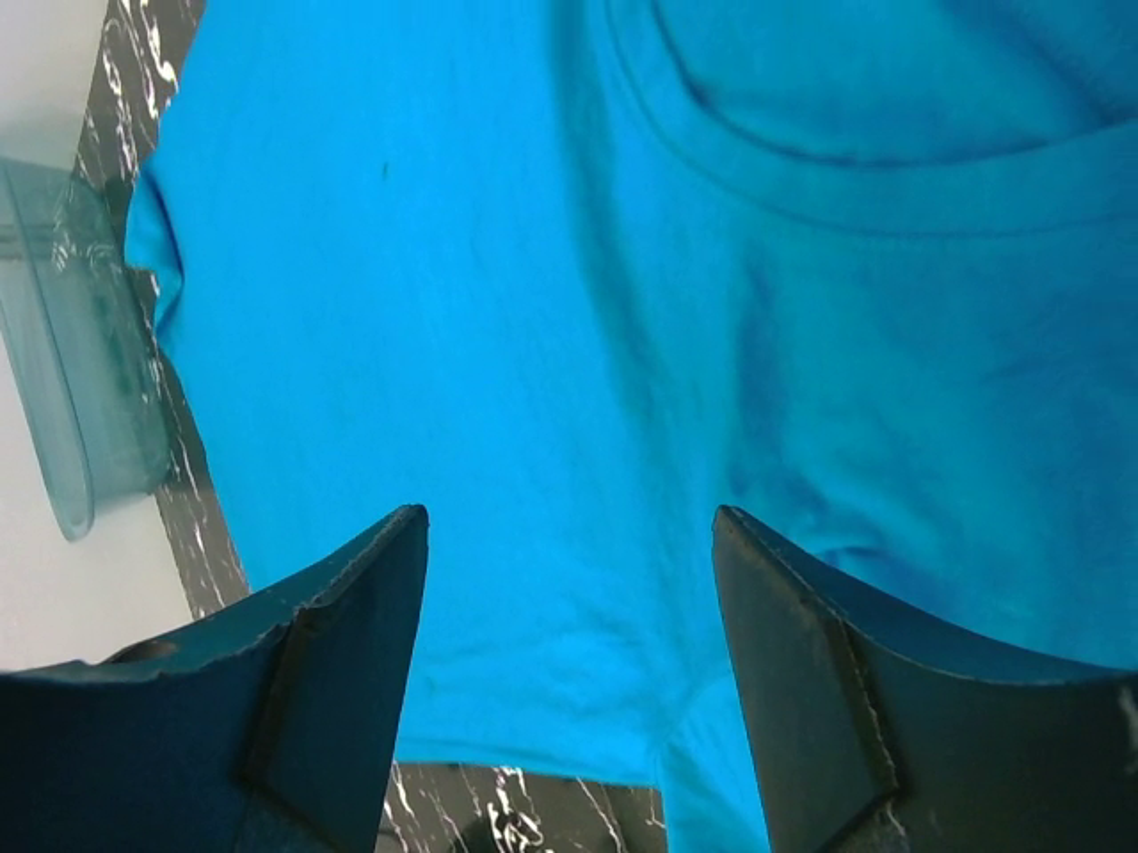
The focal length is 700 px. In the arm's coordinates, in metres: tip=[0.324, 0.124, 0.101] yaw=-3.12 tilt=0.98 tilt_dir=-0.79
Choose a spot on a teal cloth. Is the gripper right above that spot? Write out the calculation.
Teal cloth: at (571, 276)
Where the gripper would land: (771, 454)
Error right in the image ~ -0.081 m
Error up in the image ~ 0.052 m
Image right, in the arm's axes = (cos(yaw), sin(yaw)) = (cos(-3.12), sin(-3.12)) = (-1.000, -0.022)
Image up, in the arm's axes = (-sin(yaw), cos(yaw)) = (0.022, -1.000)
Move = error right * image right + error up * image up = -0.081 * (-1.000, -0.022) + 0.052 * (0.022, -1.000) = (0.082, -0.050) m
Target = tip + move = (0.324, 0.124) + (0.082, -0.050) = (0.406, 0.074) m
Distance to move = sqrt(0.082**2 + (-0.050)**2) = 0.096 m
Lined up (within 0.02 m)? 0.096 >= 0.02, so no
